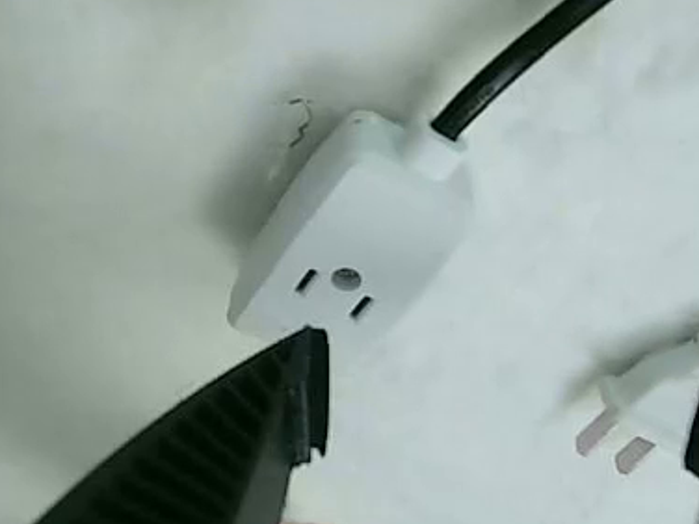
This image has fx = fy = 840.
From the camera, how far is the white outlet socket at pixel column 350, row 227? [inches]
5.8 in.
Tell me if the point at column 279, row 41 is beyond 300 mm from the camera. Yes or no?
No.
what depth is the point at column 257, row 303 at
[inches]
6.3 in.
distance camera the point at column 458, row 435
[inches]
8.3 in.
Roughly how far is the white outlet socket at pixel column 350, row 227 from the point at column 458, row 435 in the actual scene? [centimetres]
8.7 cm.
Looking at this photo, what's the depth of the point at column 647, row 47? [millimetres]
139 mm.
